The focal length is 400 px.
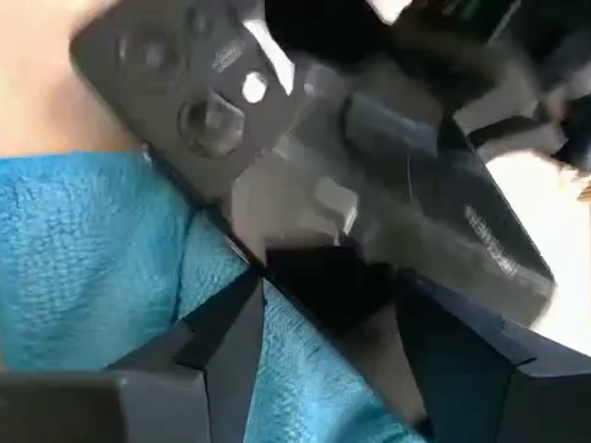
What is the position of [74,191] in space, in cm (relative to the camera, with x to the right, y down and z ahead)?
(-5.5, -0.8, 10.0)

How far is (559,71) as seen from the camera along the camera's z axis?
12.6 cm

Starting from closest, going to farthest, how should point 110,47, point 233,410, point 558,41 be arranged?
point 233,410 < point 110,47 < point 558,41

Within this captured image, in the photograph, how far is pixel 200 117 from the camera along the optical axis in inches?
3.93

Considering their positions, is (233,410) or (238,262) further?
(238,262)

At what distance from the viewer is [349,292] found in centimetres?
10.8

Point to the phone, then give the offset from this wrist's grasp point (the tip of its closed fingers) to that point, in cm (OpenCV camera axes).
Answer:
(317, 160), offset (-0.7, -3.5, 0.2)

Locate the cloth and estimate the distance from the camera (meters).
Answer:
(83, 259), 0.099 meters

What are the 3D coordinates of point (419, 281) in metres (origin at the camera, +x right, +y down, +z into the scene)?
(0.029, 0.014, 0.093)

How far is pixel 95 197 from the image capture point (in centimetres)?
10.3

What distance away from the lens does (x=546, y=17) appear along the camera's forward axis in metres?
0.127

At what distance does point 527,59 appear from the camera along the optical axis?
5.16 inches

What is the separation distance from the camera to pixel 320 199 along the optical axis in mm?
110

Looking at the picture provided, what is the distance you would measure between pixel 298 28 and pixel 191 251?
7.0cm

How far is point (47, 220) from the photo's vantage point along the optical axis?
9.5 cm

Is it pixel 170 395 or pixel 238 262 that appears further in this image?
pixel 238 262

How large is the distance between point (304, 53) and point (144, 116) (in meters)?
0.048

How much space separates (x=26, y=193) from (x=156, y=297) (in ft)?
0.129

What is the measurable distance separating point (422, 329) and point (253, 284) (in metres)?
0.039
